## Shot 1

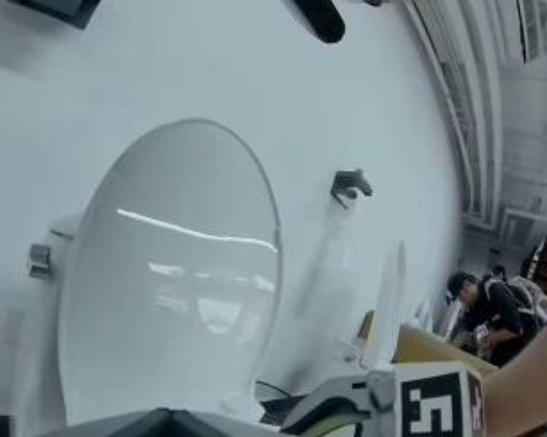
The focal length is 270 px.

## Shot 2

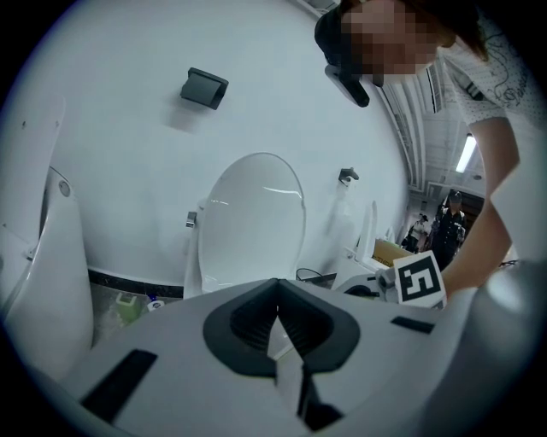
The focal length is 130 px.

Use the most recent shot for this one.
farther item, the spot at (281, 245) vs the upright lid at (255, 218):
spot at (281, 245)
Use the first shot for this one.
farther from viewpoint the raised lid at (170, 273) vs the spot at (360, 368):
spot at (360, 368)
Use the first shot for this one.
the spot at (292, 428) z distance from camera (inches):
9.9
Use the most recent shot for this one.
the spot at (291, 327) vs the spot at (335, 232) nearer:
spot at (291, 327)
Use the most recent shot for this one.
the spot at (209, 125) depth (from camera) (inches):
17.9
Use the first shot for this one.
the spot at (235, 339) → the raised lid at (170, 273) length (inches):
6.5
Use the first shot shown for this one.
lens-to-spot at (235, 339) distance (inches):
15.7
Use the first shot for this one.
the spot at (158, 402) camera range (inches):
11.1
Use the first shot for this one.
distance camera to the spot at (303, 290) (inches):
43.4
